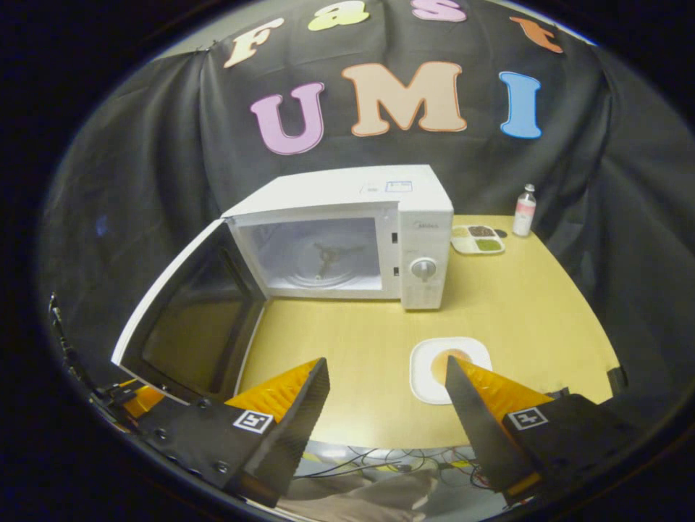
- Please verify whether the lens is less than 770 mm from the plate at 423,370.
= Yes
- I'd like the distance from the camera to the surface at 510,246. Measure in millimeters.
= 555
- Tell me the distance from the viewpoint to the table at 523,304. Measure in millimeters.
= 384
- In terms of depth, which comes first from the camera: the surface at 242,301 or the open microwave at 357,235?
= surface at 242,301
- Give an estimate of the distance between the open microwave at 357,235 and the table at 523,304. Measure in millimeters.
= 476
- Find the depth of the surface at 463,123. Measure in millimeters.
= 515
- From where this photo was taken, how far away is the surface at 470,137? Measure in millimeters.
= 540
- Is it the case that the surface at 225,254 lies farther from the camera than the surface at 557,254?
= No
